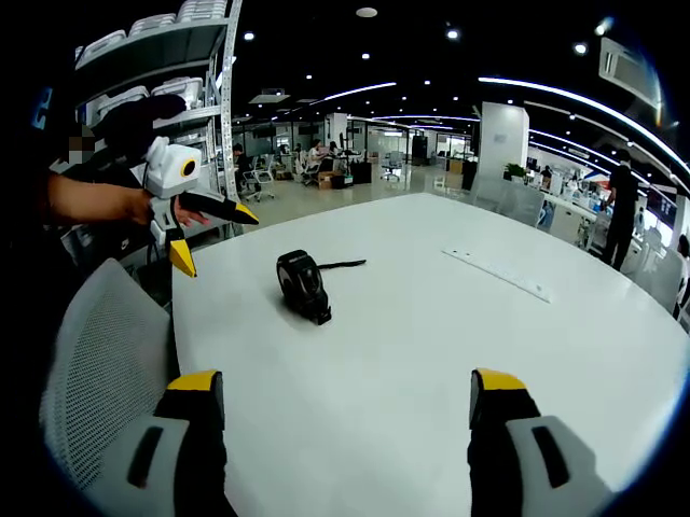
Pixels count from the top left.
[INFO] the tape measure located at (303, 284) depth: 30.5 centimeters
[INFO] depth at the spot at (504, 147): 406.2 centimeters
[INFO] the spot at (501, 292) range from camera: 37.3 centimeters
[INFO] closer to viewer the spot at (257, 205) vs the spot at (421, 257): the spot at (421, 257)
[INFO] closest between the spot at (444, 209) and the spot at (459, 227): the spot at (459, 227)
